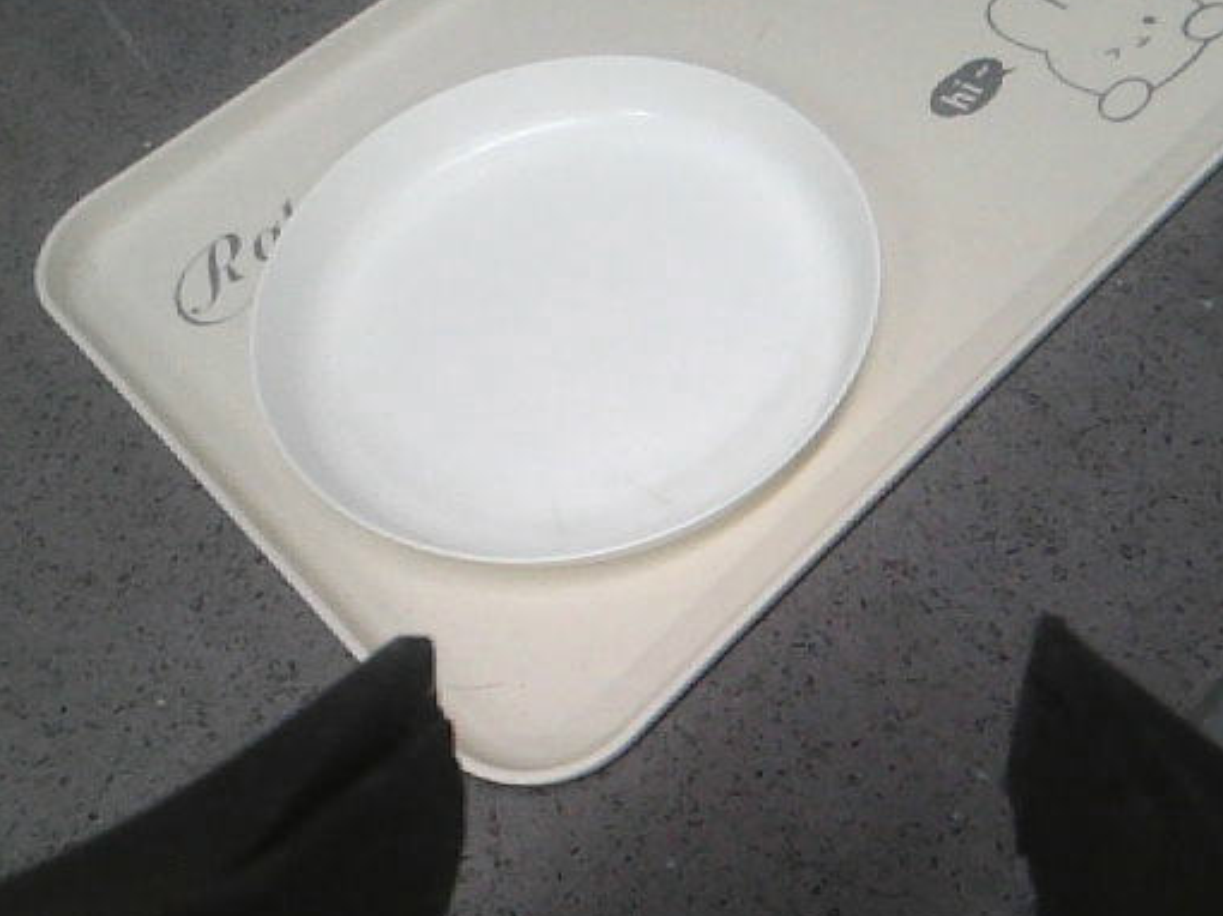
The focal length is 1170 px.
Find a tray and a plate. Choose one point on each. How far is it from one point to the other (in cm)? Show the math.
Tray: pixel (1027, 94), depth ~ 39.2 cm
Plate: pixel (564, 310), depth ~ 36.4 cm
Difference in the image plane ~ 16.7 cm
Depth difference = 39.2 - 36.4 = 2.8 cm
Total distance = sqrt(difference in the image plane**2 + depth difference**2) = sqrt(16.7**2 + 2.8**2) = 16.9 cm
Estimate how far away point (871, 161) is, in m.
0.38
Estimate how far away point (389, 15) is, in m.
0.44
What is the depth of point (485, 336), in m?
0.36
